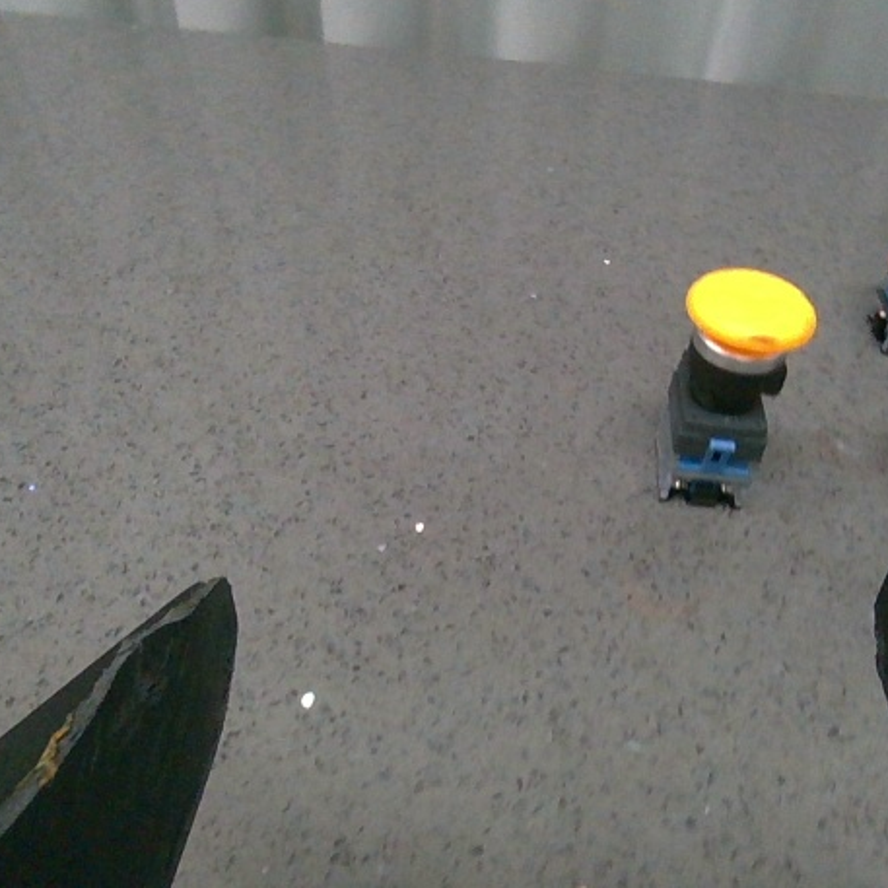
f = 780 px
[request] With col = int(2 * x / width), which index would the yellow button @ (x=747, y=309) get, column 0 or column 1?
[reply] Column 1
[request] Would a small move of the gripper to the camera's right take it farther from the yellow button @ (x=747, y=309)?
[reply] No
